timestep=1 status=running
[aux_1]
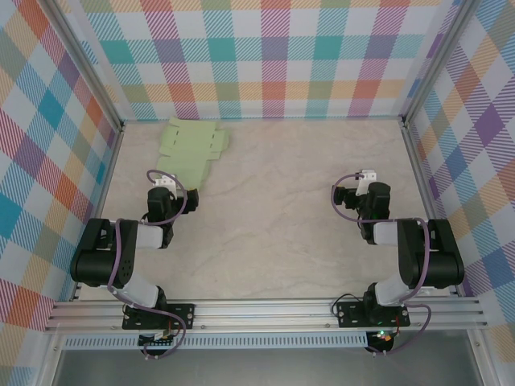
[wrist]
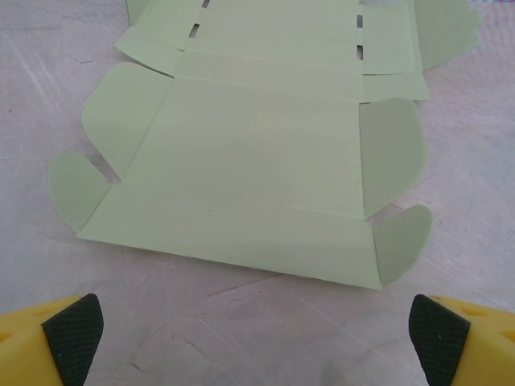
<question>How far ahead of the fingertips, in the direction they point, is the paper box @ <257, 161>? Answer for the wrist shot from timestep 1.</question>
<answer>about 11.7 cm</answer>
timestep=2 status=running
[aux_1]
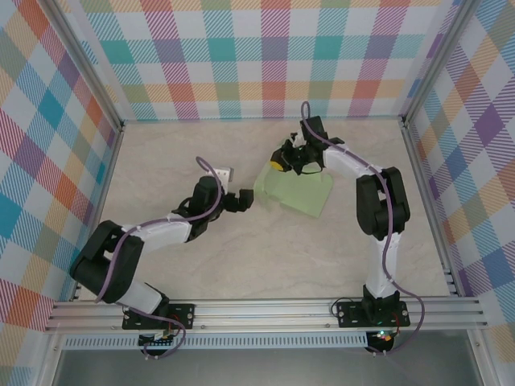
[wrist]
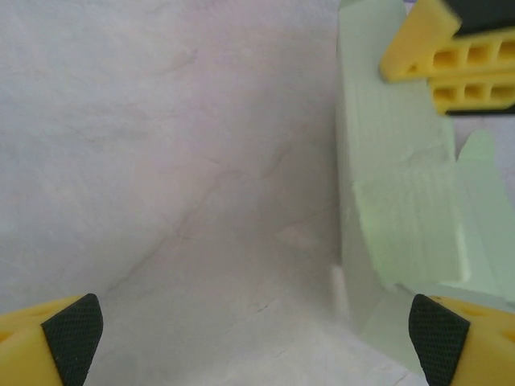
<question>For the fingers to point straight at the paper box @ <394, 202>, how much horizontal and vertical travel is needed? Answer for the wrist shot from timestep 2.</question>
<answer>right 5.9 cm / up 1.1 cm</answer>
